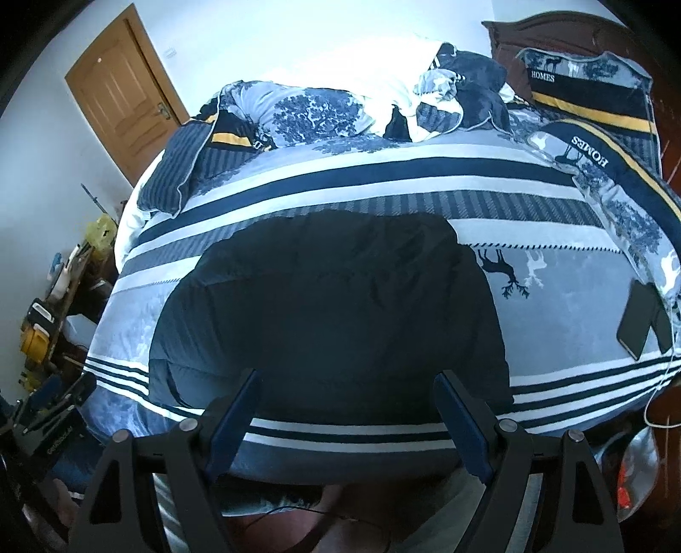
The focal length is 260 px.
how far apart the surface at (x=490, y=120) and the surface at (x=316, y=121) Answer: About 0.577 m
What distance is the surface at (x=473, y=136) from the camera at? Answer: About 0.601 m
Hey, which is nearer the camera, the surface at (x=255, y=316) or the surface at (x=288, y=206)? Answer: The surface at (x=255, y=316)
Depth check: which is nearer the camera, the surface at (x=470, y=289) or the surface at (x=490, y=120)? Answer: The surface at (x=470, y=289)
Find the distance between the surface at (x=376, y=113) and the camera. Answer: About 0.662 m
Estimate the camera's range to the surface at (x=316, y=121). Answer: About 0.713 m
